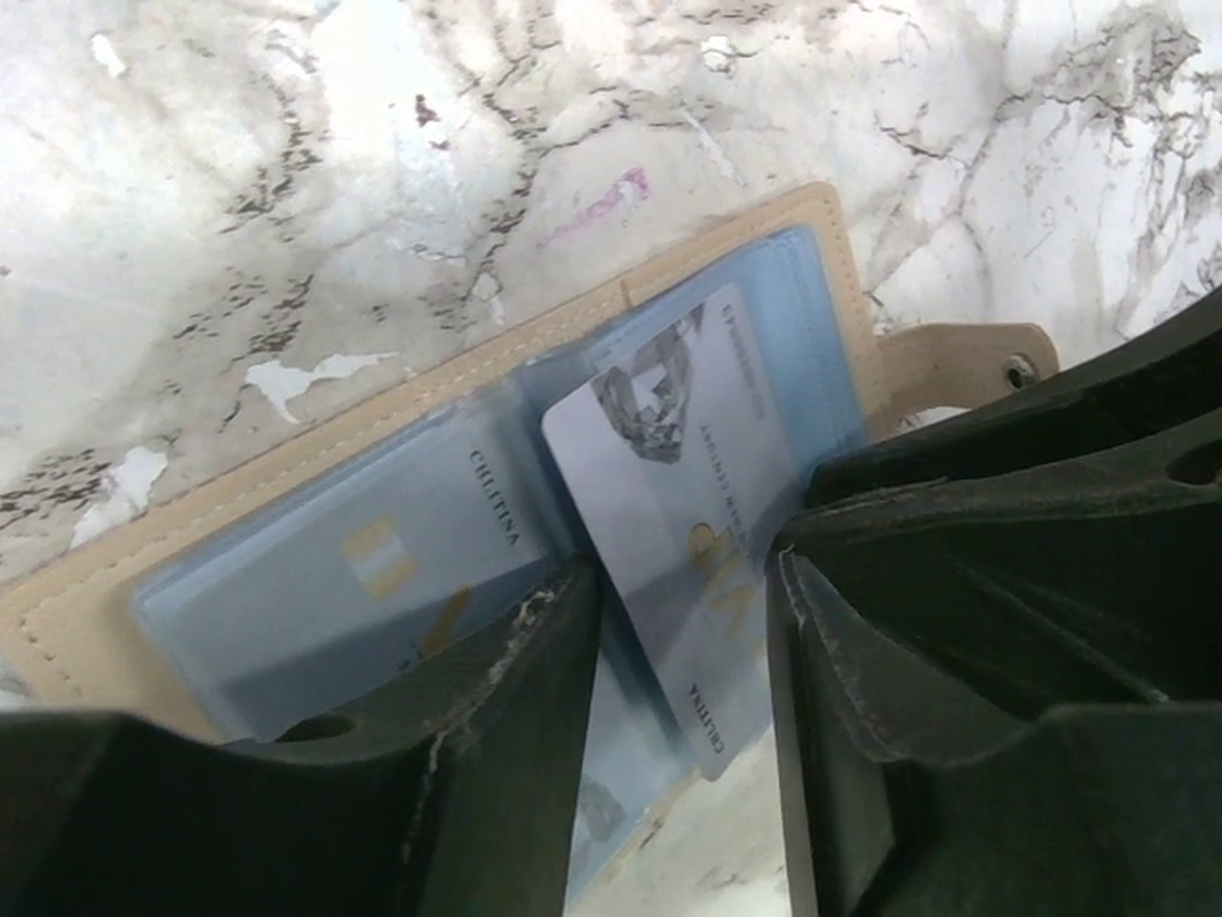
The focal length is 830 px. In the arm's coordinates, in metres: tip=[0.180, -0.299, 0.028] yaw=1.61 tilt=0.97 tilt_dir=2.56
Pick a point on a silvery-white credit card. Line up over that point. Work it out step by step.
Silvery-white credit card: pixel (665, 434)
Going straight down, the gripper lands at: (663, 565)
Offset right in the image ≈ 0.001 m
Offset up in the image ≈ 0.024 m
Image right, in the arm's axes = (cos(yaw), sin(yaw)) = (cos(1.61), sin(1.61)) = (-0.039, 0.999)
Image up, in the arm's axes = (-sin(yaw), cos(yaw)) = (-0.999, -0.039)
Move = offset right × image right + offset up × image up = 0.001 × (-0.039, 0.999) + 0.024 × (-0.999, -0.039) = (-0.024, 0.000) m
Target = tip + move = (0.180, -0.299) + (-0.024, 0.000) = (0.156, -0.299) m
Distance to move = √((-0.024)² + 0.000²) = 0.024 m
Lined up to begin with (within 0.02 m)? 0.024 ≥ 0.02, so no
